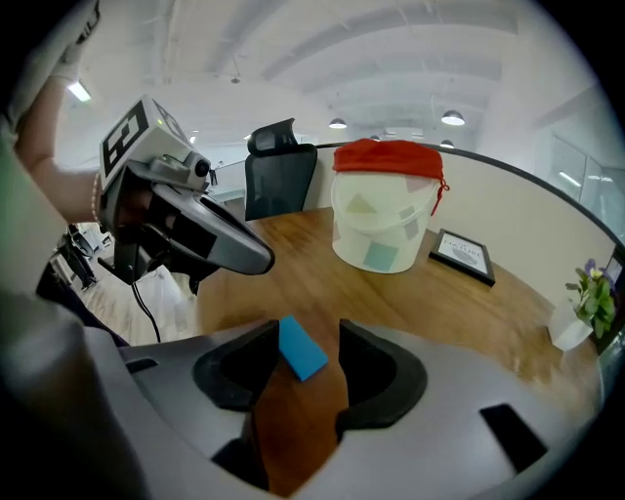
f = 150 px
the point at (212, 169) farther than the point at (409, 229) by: 1.769 m
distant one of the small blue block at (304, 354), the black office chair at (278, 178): the black office chair
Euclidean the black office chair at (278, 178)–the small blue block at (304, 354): 0.810 m
